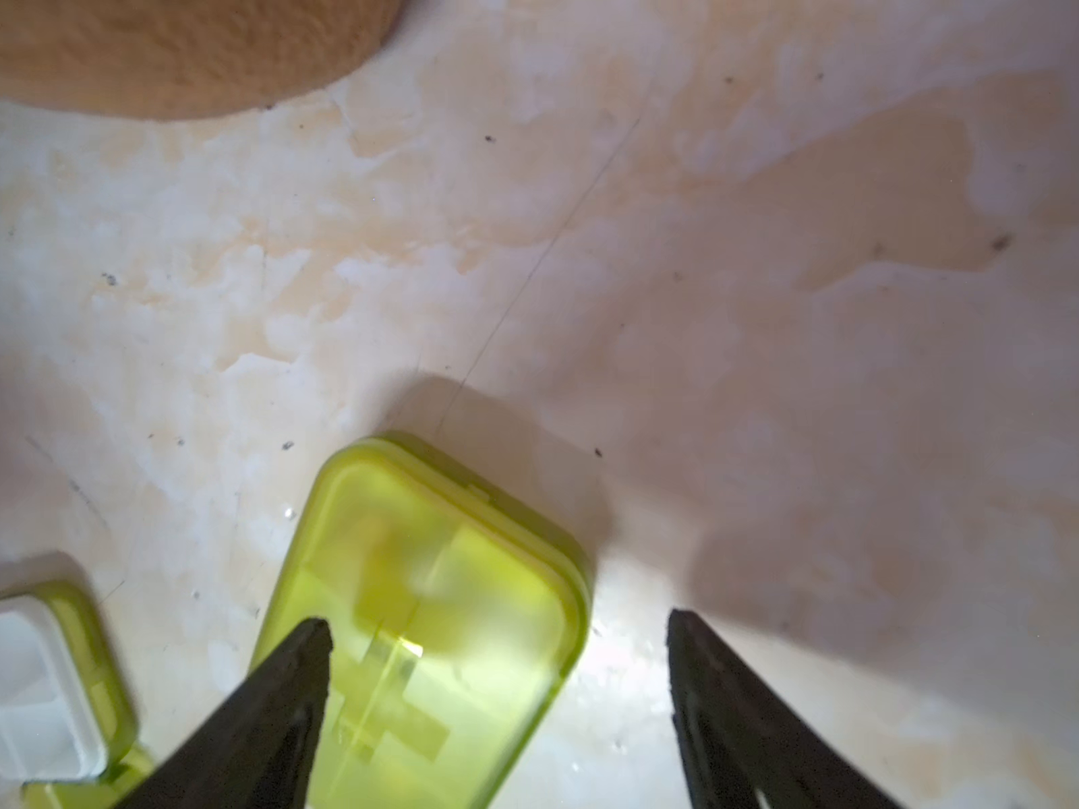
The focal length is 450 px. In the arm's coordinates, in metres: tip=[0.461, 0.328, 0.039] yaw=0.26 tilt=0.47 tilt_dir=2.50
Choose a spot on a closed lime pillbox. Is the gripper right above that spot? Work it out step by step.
Closed lime pillbox: at (428, 561)
Spot straight below the gripper: (494, 655)
Offset right in the image ~ -0.014 m
Offset up in the image ~ 0.017 m
Image right, in the arm's axes = (cos(yaw), sin(yaw)) = (cos(0.26), sin(0.26)) = (0.966, 0.257)
Image up, in the arm's axes = (-sin(yaw), cos(yaw)) = (-0.257, 0.966)
Move = offset right * image right + offset up * image up = -0.014 * (0.966, 0.257) + 0.017 * (-0.257, 0.966) = (-0.018, 0.013) m
Target = tip + move = (0.461, 0.328) + (-0.018, 0.013) = (0.443, 0.341) m
Distance to move = sqrt((-0.018)**2 + 0.013**2) = 0.022 m
Lined up (within 0.02 m)? 0.022 >= 0.02, so no
